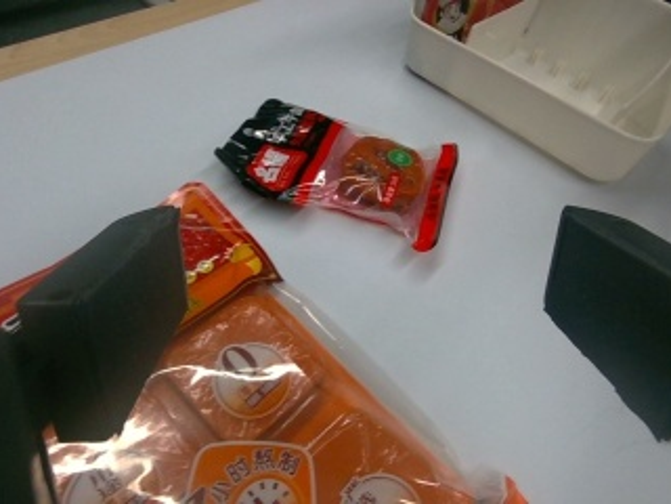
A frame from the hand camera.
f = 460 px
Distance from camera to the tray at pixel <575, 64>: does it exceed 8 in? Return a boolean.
true

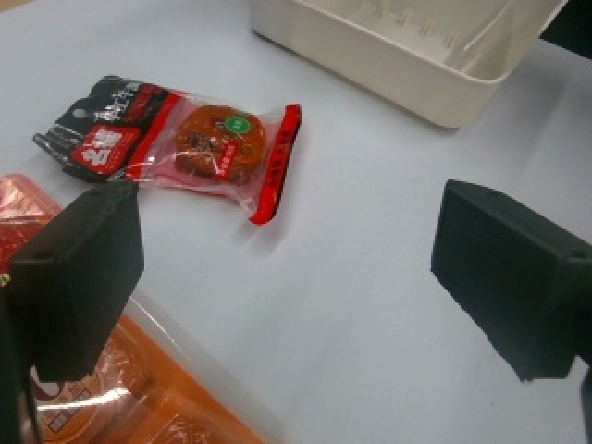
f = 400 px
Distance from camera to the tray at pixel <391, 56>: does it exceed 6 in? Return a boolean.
true

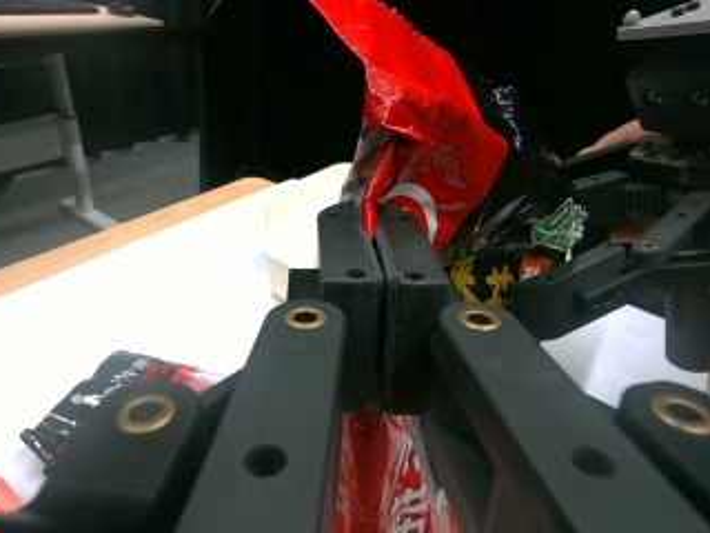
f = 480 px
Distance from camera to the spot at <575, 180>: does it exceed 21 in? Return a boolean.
false

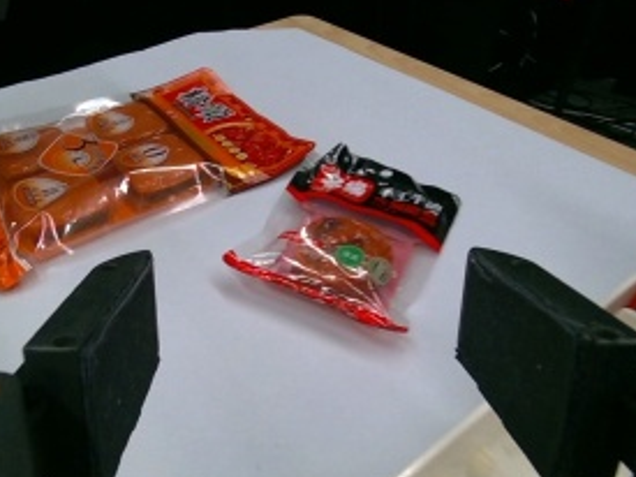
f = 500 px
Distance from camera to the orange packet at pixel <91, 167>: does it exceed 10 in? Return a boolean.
true

